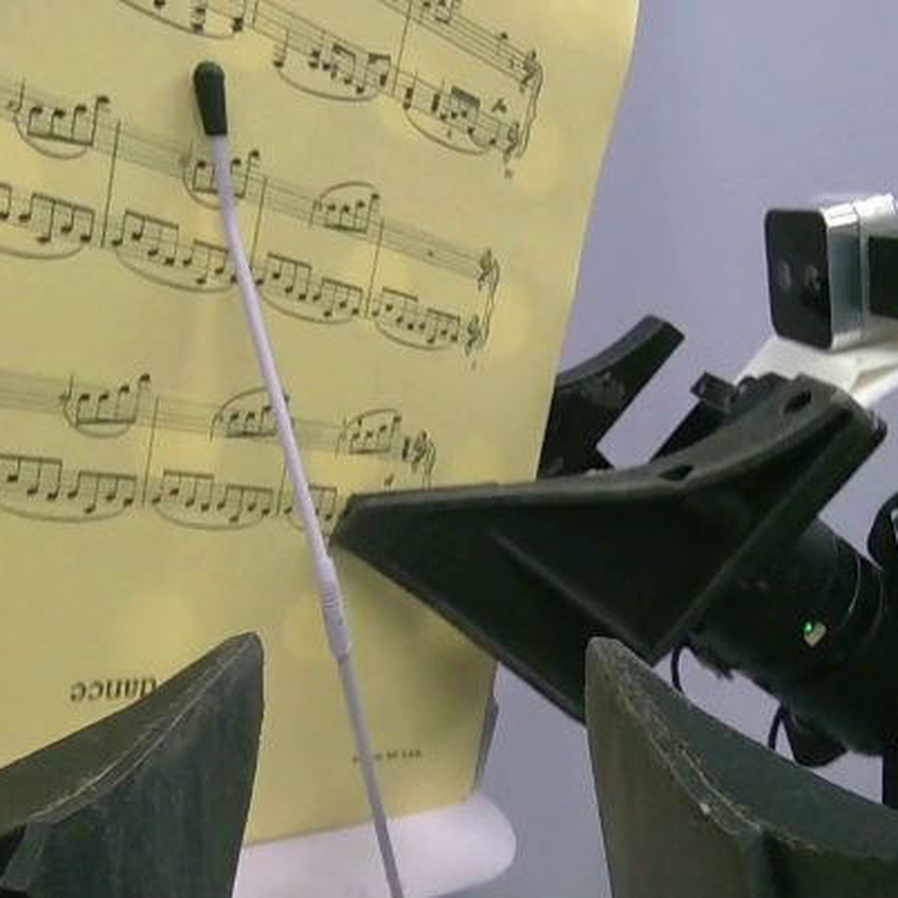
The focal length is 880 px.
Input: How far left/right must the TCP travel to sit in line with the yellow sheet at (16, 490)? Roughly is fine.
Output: It comes to 8 cm to the left.
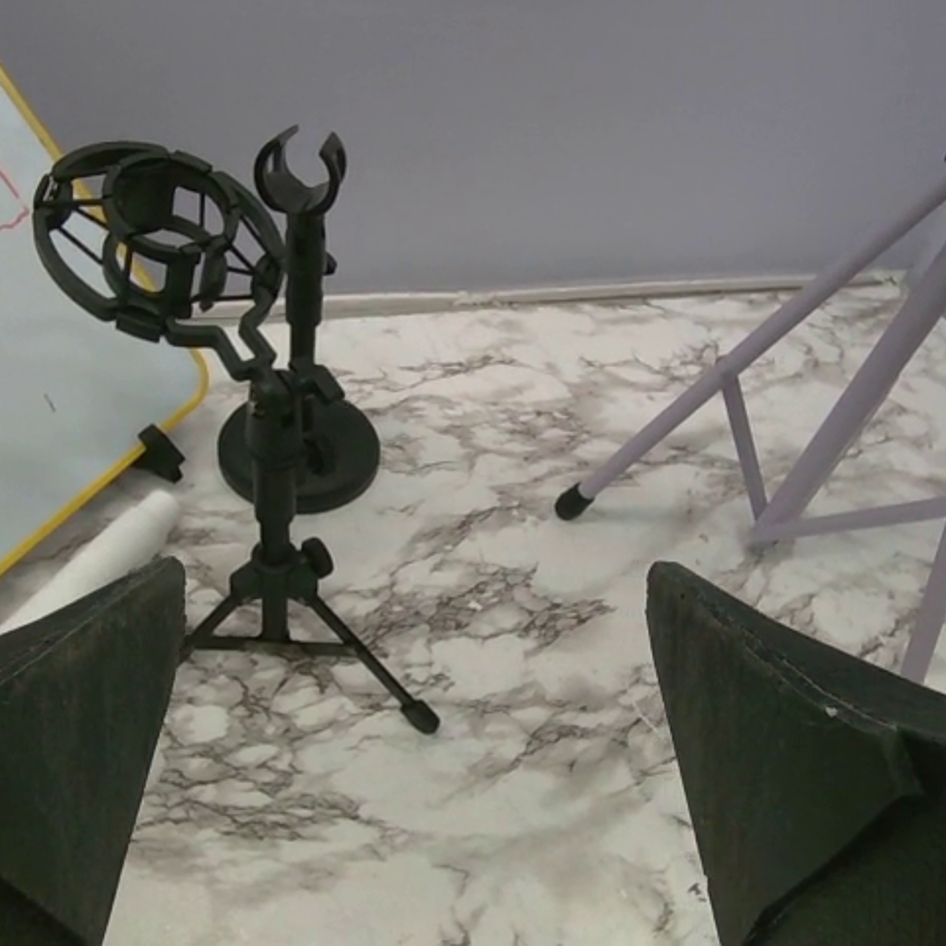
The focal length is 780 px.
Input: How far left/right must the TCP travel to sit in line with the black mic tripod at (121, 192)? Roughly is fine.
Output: It comes to 12 cm to the left.
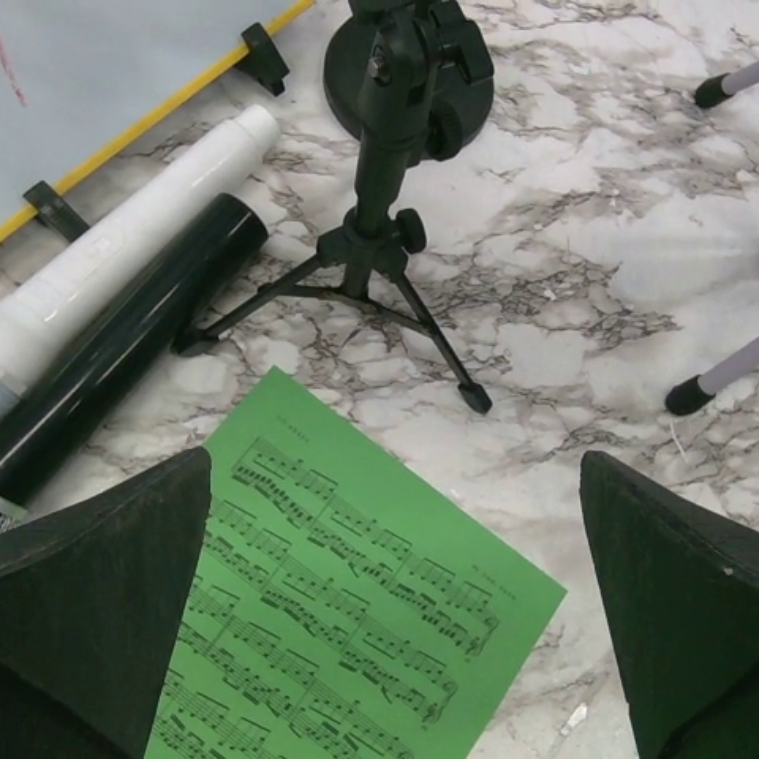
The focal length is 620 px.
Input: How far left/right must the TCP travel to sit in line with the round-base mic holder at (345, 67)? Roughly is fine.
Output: It comes to 4 cm to the left.
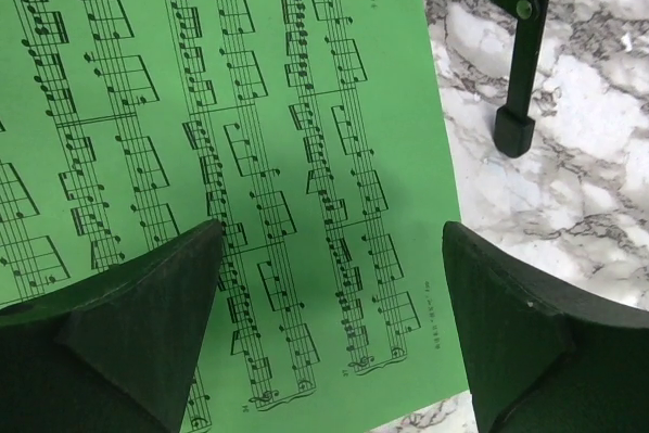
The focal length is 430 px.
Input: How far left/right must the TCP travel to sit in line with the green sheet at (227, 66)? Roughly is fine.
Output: It comes to 4 cm to the left.
